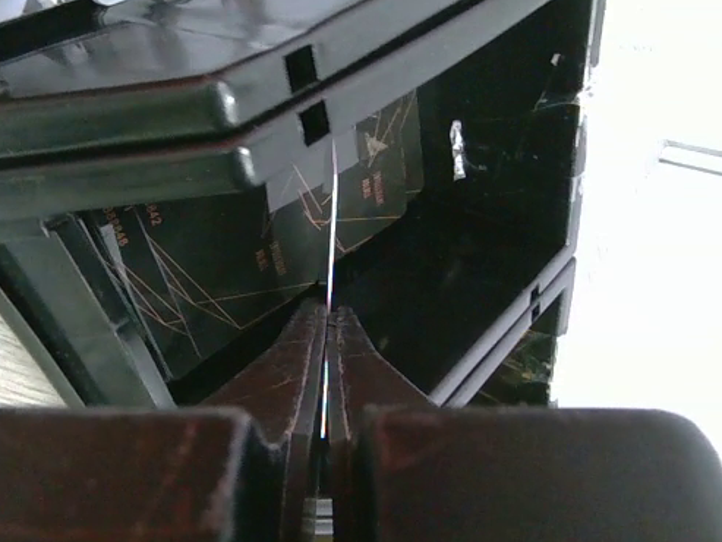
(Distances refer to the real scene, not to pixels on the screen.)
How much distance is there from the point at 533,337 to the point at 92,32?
0.727 feet

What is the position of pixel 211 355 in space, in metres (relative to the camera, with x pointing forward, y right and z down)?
(0.200, -0.052, 0.029)

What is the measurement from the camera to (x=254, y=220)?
19.0cm

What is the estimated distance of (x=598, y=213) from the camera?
0.52 meters

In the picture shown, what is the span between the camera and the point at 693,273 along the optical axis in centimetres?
56.7

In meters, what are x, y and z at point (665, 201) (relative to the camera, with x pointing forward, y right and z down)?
(0.612, 0.320, -0.074)

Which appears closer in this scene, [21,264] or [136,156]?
[136,156]

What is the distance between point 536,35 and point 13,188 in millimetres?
159

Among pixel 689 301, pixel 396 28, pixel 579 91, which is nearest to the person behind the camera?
pixel 396 28

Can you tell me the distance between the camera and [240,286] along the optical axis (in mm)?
197

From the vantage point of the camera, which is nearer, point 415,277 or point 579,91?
point 579,91

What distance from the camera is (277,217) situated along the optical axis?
19.7 cm

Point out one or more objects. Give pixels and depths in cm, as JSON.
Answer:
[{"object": "card", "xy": [333, 230], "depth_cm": 22.0}]

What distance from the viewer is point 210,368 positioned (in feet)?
0.65

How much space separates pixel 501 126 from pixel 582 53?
0.138 ft

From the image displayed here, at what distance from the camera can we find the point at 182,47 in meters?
0.10

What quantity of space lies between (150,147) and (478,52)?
144mm

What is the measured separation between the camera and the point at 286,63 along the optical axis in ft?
0.31
